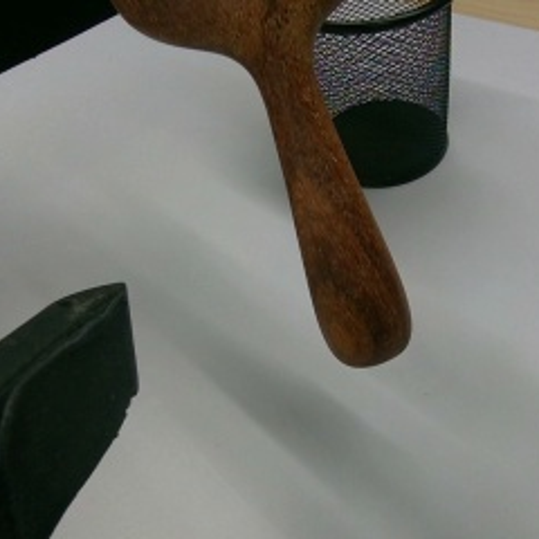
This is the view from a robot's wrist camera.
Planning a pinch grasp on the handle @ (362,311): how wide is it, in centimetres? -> My estimate is 2.3 cm.
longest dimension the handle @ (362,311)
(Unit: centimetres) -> About 9.7 cm, I think.
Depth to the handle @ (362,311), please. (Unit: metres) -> Roughly 0.149 m.
